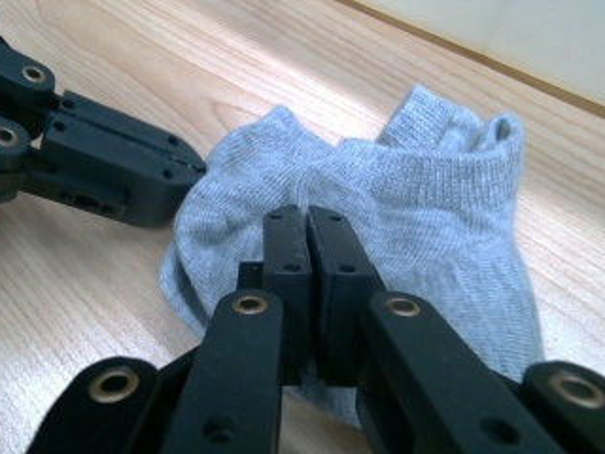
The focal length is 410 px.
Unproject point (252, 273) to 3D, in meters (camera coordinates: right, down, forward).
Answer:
(-0.010, 0.009, 0.079)

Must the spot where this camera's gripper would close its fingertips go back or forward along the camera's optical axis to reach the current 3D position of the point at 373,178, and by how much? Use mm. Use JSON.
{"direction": "back", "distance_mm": 17}

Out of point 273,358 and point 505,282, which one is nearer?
point 273,358

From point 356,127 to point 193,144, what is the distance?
5.8 centimetres

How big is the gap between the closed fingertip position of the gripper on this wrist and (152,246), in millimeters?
47

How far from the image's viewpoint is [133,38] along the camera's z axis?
0.171 metres

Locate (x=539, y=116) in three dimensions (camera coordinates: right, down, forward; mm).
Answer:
(82, -38, 149)

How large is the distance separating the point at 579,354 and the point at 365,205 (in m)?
0.070

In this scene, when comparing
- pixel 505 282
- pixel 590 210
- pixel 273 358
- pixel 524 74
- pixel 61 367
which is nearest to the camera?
pixel 273 358

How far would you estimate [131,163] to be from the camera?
9.8cm

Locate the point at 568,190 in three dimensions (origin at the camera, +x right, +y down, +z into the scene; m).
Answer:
(0.082, -0.012, 0.135)

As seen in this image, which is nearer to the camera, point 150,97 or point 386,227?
point 386,227

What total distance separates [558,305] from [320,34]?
0.129 metres

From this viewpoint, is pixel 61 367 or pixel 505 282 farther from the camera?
pixel 61 367

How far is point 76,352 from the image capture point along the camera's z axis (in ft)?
0.353

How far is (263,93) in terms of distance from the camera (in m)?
0.155

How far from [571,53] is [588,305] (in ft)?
0.260

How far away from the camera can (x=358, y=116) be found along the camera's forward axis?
0.149m

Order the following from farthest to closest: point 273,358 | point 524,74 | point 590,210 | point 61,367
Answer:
1. point 524,74
2. point 590,210
3. point 61,367
4. point 273,358

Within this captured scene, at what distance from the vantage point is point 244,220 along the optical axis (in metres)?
0.096

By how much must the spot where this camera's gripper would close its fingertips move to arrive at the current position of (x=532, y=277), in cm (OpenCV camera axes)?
(6.5, 0.8, 0.8)

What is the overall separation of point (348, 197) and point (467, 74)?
0.096 metres

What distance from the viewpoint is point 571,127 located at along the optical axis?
0.481 feet

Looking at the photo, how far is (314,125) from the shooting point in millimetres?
147

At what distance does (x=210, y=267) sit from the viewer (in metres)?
0.090

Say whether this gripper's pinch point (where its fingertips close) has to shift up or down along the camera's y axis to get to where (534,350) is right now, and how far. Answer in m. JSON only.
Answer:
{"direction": "down", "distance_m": 0.017}
